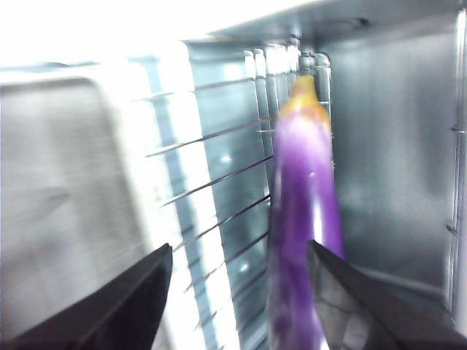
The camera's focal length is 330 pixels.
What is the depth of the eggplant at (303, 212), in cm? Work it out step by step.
True span: about 3.7 cm
Opposite edges: (271, 212), (338, 214)
Span in pixels = sqrt((338 - 271)^2 + (214 - 212)^2) = 67 px
Depth = focal length * true span / span in pixels = 330 * 3.7 / 67 = 18.2 cm
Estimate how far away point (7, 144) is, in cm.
15.9
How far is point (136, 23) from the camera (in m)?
0.18
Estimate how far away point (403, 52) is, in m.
0.25
